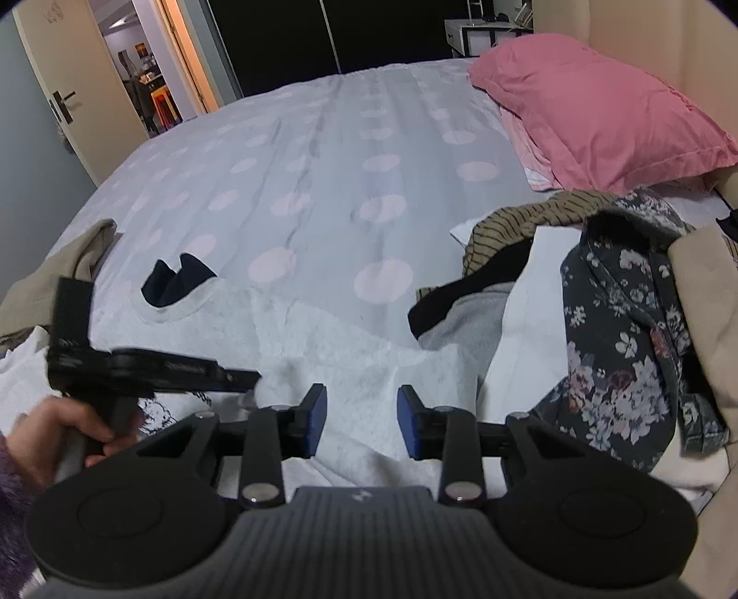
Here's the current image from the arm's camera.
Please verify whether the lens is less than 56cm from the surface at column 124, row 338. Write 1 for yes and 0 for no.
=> 1
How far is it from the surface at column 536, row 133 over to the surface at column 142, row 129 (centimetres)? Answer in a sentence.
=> Measured in 3D, the distance from the surface at column 536, row 133 to the surface at column 142, row 129 is 263.5cm.
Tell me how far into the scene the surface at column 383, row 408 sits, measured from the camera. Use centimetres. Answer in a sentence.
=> Seen from the camera, the surface at column 383, row 408 lies at a depth of 30.6cm.
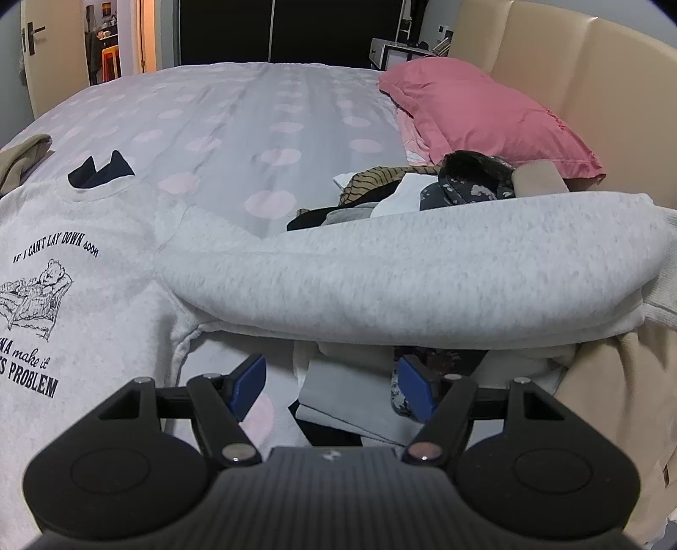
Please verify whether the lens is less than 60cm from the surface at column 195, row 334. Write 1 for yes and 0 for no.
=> 1
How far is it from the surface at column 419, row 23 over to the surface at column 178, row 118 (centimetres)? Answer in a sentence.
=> Measured in 3D, the distance from the surface at column 419, row 23 to the surface at column 178, row 118 is 206.6cm.
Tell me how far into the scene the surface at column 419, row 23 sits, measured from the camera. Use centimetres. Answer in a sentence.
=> Seen from the camera, the surface at column 419, row 23 lies at a depth of 164.7cm.
